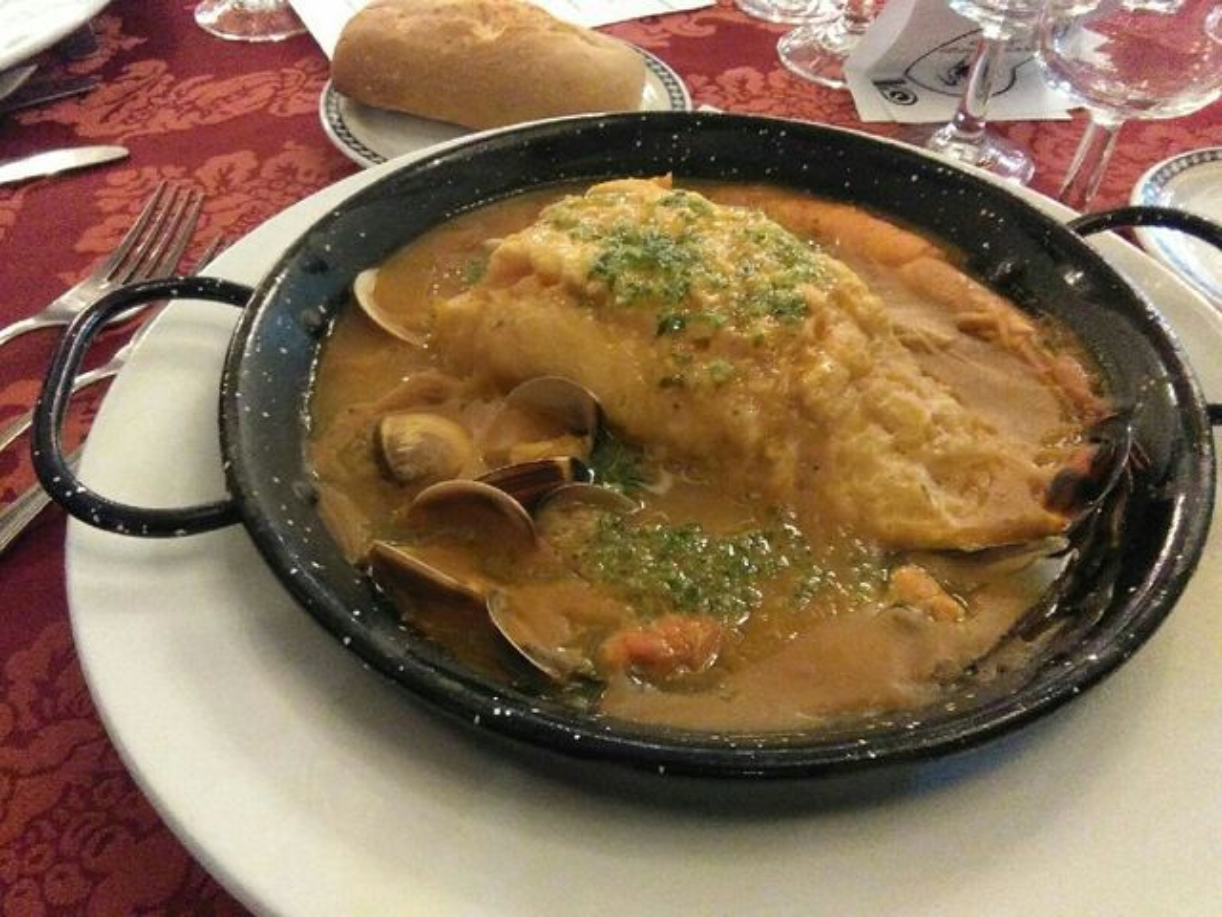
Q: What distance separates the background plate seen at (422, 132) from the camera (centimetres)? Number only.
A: 59.7
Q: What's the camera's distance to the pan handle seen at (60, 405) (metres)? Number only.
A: 0.403
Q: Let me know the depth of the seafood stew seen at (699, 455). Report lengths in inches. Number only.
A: 17.5
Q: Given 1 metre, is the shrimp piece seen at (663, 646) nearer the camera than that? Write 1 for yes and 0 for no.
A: 1
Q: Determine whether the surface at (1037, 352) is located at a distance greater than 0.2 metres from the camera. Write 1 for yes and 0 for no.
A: 1
